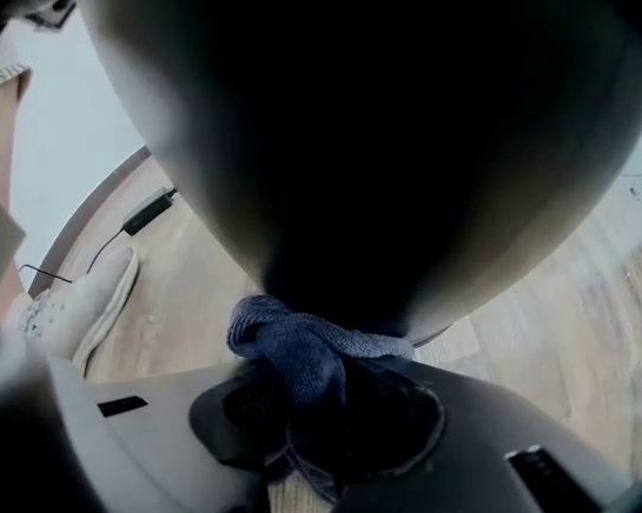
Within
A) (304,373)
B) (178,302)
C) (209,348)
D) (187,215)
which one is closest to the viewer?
(304,373)

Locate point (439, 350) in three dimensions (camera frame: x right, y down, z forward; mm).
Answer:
(88, 69, 108)

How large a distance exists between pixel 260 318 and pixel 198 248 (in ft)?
0.61

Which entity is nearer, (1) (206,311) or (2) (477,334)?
(2) (477,334)

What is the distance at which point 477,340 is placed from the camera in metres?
0.10

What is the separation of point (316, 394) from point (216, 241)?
0.21m

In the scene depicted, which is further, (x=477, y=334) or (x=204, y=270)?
(x=204, y=270)

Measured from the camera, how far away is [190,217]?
258 mm

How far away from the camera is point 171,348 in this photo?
132 millimetres

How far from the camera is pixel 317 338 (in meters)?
0.08

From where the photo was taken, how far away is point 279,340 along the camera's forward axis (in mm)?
77

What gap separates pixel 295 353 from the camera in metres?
0.07

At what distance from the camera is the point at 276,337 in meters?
0.08

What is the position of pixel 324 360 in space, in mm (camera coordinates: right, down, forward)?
(2, 49, 76)

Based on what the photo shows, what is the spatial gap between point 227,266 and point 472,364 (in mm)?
245

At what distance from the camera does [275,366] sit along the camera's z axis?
76 mm

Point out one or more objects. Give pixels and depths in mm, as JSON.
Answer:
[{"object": "bunched blue cloth", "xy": [296, 342], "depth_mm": 77}]

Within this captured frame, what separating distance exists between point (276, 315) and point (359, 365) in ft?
0.16
